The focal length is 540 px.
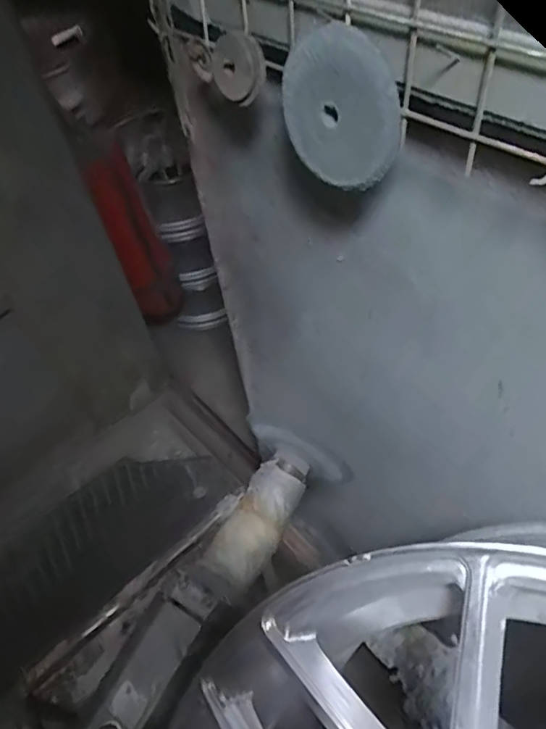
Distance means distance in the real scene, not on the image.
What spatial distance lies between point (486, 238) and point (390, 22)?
18.6cm

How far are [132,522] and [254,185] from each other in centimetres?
109.8

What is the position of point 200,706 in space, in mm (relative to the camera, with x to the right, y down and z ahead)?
(-51, 244, 388)

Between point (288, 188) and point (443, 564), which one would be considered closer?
point (443, 564)

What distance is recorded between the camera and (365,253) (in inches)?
22.58

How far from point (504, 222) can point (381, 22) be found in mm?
174

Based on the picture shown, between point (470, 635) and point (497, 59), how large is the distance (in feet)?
1.043

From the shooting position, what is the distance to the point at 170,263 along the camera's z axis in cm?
159.8

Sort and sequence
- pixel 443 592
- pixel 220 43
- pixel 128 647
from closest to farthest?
pixel 443 592 < pixel 220 43 < pixel 128 647

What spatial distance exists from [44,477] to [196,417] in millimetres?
444

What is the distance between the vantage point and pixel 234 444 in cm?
150.1

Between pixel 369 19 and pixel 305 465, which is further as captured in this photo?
pixel 305 465

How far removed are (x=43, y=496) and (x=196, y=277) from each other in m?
0.755

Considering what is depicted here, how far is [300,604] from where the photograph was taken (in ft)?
1.172

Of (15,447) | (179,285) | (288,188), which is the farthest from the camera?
(179,285)

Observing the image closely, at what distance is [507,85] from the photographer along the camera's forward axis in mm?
313

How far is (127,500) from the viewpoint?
4.746ft

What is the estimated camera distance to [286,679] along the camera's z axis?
1.335 feet

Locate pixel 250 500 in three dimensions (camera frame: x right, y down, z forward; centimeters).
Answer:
(-2.5, 15.2, 60.6)

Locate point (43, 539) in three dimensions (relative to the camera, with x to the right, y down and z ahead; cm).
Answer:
(-59.0, 45.1, 139.8)

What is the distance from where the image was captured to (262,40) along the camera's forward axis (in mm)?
425

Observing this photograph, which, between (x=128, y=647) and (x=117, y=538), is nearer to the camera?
(x=128, y=647)

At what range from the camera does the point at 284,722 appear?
0.449 m
